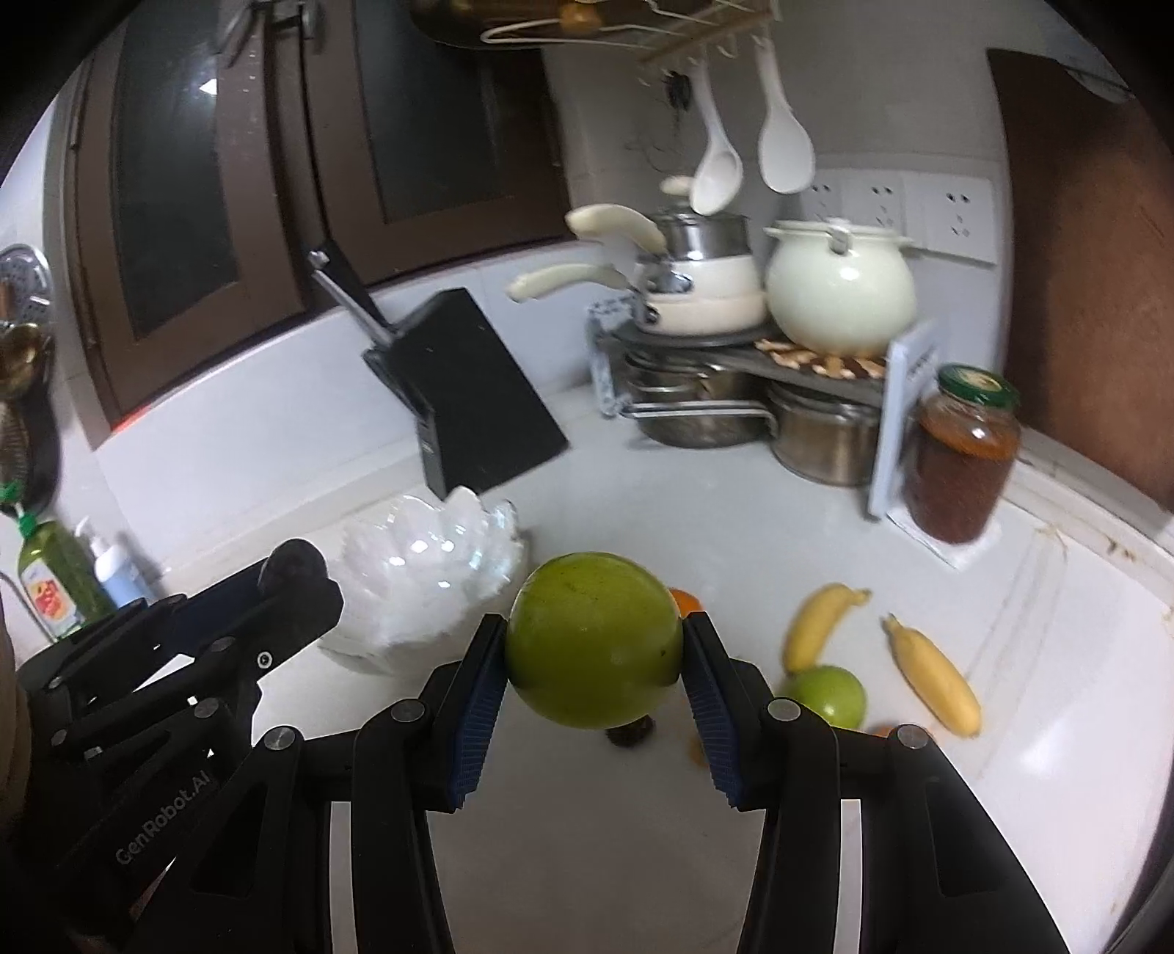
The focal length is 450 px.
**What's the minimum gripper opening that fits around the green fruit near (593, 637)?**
43 mm.

